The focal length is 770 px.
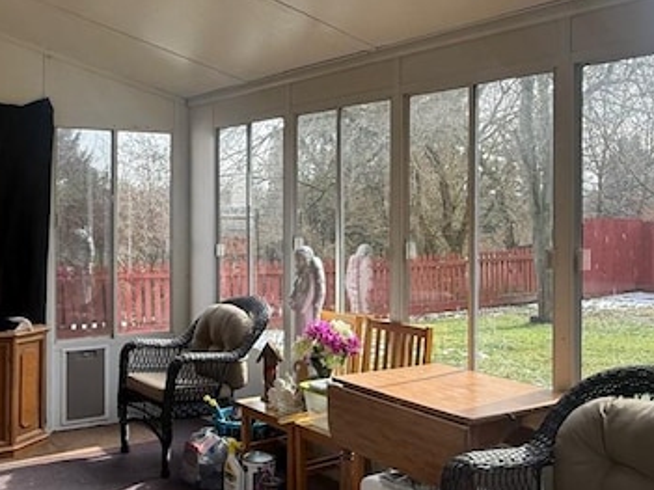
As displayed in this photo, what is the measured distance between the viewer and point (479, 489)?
2.39 meters

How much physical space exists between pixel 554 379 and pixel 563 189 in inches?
29.3

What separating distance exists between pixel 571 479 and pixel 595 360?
0.66m

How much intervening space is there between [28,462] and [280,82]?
2.65 meters

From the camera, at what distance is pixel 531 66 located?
3178 millimetres

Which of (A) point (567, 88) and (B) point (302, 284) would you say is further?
(B) point (302, 284)

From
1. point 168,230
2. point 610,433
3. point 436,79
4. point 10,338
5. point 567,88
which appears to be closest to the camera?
point 610,433

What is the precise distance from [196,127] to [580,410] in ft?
11.9

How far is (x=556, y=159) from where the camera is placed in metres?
3.09

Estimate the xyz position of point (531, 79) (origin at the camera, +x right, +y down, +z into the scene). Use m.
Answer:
(0.84, -0.69, 3.23)

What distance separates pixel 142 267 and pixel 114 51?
156cm

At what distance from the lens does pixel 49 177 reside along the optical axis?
484 cm

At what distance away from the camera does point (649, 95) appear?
283cm

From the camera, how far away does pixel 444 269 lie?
12.1 ft

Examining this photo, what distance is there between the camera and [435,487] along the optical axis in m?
2.81

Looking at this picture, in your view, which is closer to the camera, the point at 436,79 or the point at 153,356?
the point at 436,79

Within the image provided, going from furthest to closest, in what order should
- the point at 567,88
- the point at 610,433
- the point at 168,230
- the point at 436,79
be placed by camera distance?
the point at 168,230 → the point at 436,79 → the point at 567,88 → the point at 610,433

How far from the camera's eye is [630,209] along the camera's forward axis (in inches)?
114

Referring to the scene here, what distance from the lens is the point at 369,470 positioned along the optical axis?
11.8 feet

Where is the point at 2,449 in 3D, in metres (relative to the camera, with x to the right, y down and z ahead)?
(-1.89, 1.19, 4.40)

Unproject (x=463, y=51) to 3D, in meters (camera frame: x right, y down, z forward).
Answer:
(0.61, -0.88, 3.49)

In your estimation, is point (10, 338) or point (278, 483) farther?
point (10, 338)

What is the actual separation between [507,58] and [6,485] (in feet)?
10.7
